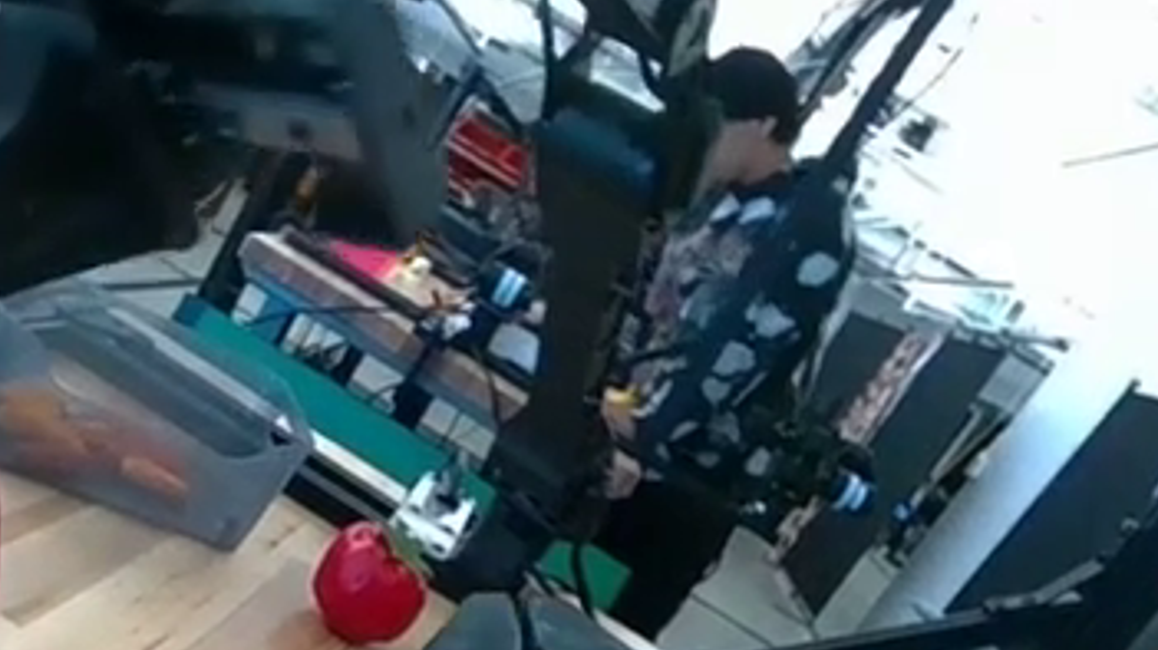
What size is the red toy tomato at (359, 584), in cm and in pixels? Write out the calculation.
Actual span ≈ 6.5 cm
Edge pixels: (328, 547), (400, 633)
Span in the image = √((400 − 328)² + (633 − 547)²) = 112 px
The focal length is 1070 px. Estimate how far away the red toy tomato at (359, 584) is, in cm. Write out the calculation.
Depth = focal length × actual span ÷ span in the image = 1070 × 6.5 ÷ 112 = 62.1 cm
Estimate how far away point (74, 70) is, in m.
0.22
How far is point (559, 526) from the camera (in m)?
0.75
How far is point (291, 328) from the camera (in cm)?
185.6
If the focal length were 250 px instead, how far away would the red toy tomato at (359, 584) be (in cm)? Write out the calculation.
Depth = focal length × actual span ÷ span in the image = 250 × 6.5 ÷ 112 = 14.5 cm
